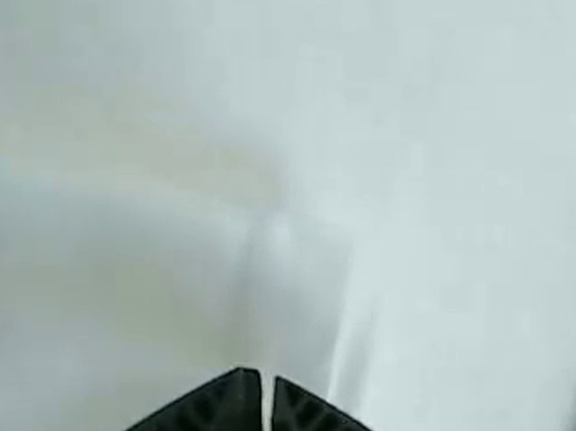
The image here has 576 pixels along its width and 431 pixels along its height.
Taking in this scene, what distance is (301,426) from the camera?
118 millimetres

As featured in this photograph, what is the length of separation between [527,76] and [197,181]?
72mm

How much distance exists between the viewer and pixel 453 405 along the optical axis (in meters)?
0.17

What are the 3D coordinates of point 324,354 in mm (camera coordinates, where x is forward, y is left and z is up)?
(164, -8, -29)

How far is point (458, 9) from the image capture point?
167 mm

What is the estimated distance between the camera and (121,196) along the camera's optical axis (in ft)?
0.53

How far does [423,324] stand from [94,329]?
0.223ft

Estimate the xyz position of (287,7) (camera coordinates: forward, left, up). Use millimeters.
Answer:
(165, 0, 42)

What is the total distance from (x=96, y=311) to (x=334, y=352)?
0.05 meters

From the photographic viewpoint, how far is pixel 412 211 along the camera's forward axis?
0.17m

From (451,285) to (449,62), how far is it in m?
0.05

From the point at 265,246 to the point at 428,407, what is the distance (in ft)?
0.16

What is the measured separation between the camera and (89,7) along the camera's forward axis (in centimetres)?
16.3

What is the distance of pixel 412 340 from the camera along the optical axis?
0.541 ft

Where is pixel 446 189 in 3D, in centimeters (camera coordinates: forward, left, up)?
(16.6, -3.3, 0.5)

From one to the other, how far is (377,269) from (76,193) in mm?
63

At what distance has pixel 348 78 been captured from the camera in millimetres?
166

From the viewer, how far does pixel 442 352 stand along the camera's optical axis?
6.51 inches
